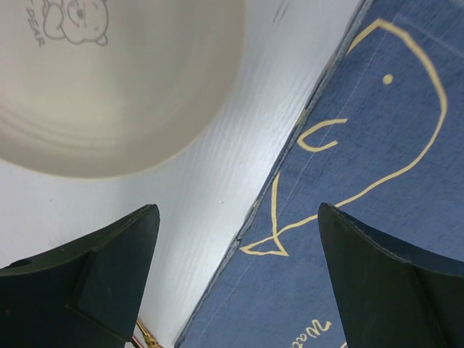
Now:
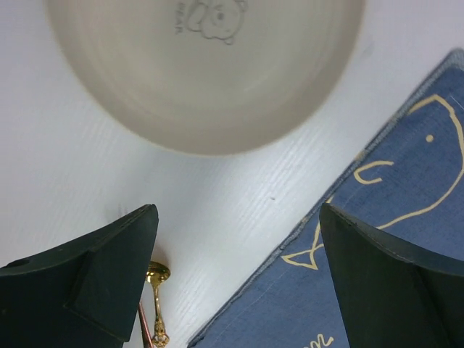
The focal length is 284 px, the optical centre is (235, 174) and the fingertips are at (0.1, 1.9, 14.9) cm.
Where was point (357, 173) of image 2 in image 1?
[302, 140]
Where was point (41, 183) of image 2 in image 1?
out of view
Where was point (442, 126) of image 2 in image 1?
[400, 60]
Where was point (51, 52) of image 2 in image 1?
out of view
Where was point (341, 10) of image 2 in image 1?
out of view
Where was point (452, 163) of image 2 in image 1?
[426, 106]
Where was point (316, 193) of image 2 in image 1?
[262, 173]
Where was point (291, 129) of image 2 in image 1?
[214, 115]
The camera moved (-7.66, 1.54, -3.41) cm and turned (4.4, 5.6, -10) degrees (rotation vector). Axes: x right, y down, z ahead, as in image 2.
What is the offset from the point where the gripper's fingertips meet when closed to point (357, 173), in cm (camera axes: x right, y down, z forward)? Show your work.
Match in image 1: (302, 140)
Lens distortion: small
With the camera's turn undone = (302, 140) rotated by (-4.4, -5.6, 10) degrees = (276, 172)
Disparity in x = 276 − 357 = -81 px
Pixels from centre = 276 − 235 = 41 px
Depth = (focal length × move right − pixels from centre × move ahead) ÷ disparity = (284 × (-7.66) − 41 × (-3.41)) ÷ (-81) = (-2175.44 − (-139.81)) ÷ (-81) = -2035.63 ÷ (-81) = 25.1 cm
Right of the camera = (x − centre x) × depth ÷ focal length = (357 − 235) × 25.1 ÷ 284 = 10.8 cm
Down from the camera = (y − centre y) × depth ÷ focal length = (173 − 174) × 25.1 ÷ 284 = -0.1 cm
Offset = (right, down, depth) − fingertips = (10.8, -0.1, 25.1) − (0.1, 1.9, 14.9) = (10.7, -2.0, 10.2) cm
Would closing now pinch that exact spot? no
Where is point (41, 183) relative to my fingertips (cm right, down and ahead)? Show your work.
Match in image 1: out of view, so can't triangulate
Depth ≈ 24.2 cm
Right of the camera ≈ -16.8 cm
Down from the camera ≈ 0.7 cm
Offset = (right, down, depth) − fingertips = (-16.8, 0.7, 24.2) − (0.1, 1.9, 14.9) = (-16.9, -1.2, 9.3) cm
Would closing now pinch that exact spot? no
